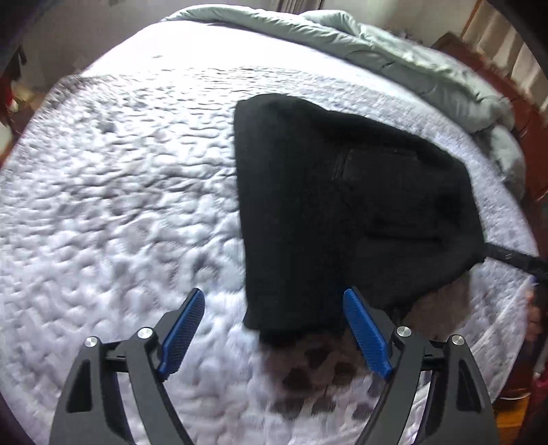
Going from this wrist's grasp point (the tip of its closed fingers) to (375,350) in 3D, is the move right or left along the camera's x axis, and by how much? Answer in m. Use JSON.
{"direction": "right", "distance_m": 0.040}

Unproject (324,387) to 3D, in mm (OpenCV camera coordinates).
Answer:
(38, 116, 124)

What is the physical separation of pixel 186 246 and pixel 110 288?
0.070m

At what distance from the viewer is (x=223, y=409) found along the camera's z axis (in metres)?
0.103

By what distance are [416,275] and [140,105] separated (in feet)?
1.280

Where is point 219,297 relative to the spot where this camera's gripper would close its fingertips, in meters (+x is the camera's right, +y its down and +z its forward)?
(-0.038, 0.011, 0.008)

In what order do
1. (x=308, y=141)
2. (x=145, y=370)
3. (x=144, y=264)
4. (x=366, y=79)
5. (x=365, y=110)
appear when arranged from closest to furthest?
1. (x=145, y=370)
2. (x=144, y=264)
3. (x=308, y=141)
4. (x=365, y=110)
5. (x=366, y=79)

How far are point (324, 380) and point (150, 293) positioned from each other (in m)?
0.142

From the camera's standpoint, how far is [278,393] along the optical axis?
11.6 cm

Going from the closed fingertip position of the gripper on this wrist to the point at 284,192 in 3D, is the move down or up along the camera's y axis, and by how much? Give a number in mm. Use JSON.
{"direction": "up", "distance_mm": 60}

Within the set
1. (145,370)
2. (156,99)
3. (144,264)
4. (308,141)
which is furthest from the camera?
(156,99)

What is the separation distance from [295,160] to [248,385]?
0.535 ft

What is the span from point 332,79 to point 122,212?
0.534m

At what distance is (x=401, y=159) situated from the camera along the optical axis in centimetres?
17.4

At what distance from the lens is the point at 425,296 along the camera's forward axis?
175mm

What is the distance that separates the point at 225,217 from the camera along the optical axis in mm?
168

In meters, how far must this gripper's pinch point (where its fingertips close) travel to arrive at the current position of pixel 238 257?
0.040

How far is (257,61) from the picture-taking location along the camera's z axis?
1.313ft

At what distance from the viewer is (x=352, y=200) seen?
0.151 meters

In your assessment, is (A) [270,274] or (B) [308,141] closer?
(A) [270,274]

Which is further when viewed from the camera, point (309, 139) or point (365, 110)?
point (365, 110)

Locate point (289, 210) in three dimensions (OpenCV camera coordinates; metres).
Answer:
(0.009, -0.014, 0.127)

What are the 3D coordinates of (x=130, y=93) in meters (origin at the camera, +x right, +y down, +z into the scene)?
(-0.247, -0.241, 0.239)

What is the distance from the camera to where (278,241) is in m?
0.116

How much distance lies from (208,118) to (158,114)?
73 mm

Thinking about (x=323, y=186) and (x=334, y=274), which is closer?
(x=334, y=274)

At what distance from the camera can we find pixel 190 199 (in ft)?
0.552
